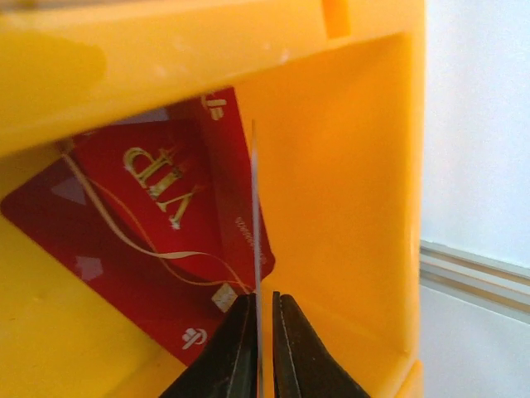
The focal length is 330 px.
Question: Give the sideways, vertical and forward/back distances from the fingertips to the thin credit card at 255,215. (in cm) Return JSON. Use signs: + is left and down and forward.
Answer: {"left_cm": 0.4, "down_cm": -1.1, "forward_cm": 3.8}

